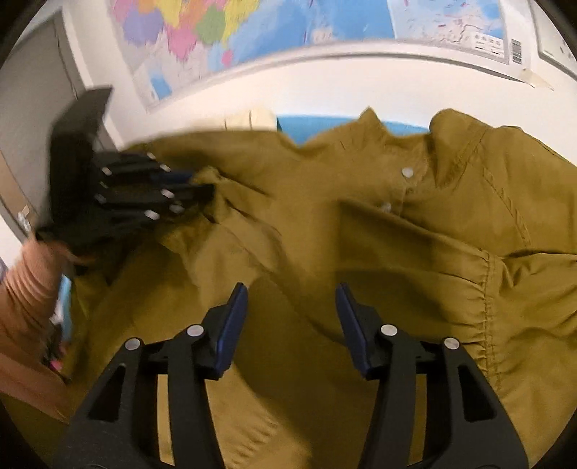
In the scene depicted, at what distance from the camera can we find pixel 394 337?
67mm

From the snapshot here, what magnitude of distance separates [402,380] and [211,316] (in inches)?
3.01

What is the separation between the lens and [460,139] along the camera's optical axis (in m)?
0.14

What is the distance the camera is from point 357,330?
0.256ft

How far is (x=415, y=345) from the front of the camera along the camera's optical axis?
62 millimetres

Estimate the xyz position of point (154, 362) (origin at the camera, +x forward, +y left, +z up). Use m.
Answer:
(0.060, 0.049, -0.047)

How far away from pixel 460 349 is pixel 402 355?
26mm

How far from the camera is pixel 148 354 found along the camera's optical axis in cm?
6.3

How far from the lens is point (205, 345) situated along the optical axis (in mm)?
71

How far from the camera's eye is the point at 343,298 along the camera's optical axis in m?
0.10

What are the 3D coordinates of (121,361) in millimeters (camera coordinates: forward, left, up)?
(52, 59, -45)

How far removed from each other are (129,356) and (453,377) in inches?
4.35

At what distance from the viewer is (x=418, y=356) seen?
0.06 m

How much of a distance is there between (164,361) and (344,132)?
231 millimetres

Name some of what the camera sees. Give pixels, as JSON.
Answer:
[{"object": "grey door", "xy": [32, 108]}]
